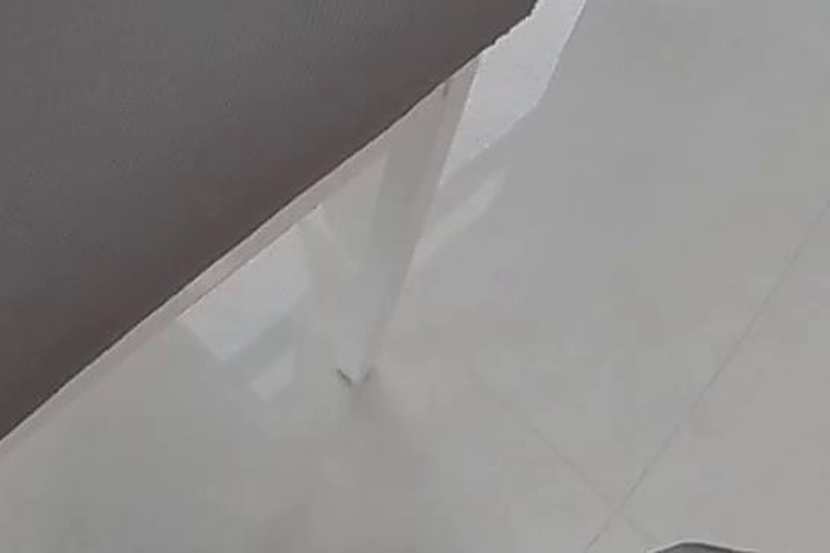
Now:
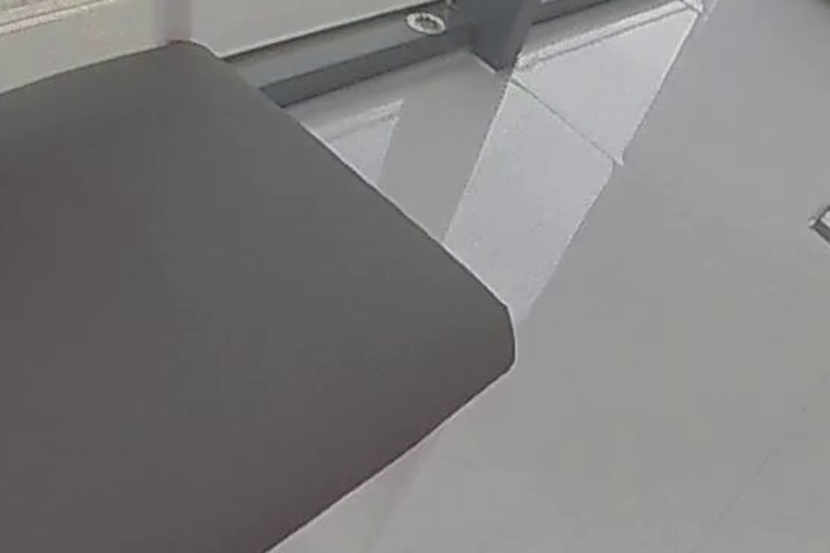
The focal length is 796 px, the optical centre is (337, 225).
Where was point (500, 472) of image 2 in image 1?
[531, 235]
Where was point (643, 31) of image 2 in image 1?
out of view
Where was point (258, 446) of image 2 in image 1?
[158, 126]
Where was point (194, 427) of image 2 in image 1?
[55, 113]
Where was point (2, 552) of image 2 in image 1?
out of view
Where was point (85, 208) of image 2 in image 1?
out of view
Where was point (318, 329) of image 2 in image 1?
out of view
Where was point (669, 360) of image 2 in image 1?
[709, 99]
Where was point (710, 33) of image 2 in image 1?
out of view
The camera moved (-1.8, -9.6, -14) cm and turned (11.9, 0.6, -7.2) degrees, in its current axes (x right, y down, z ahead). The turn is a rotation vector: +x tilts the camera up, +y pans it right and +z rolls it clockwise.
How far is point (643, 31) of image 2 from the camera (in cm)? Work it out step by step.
Match in image 1: out of view, so can't triangulate
Depth ≈ 175.6 cm
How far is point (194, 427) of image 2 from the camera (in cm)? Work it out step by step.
Match in image 1: (55, 113)
Lens distortion: too large to triangulate
Depth ≈ 38.3 cm
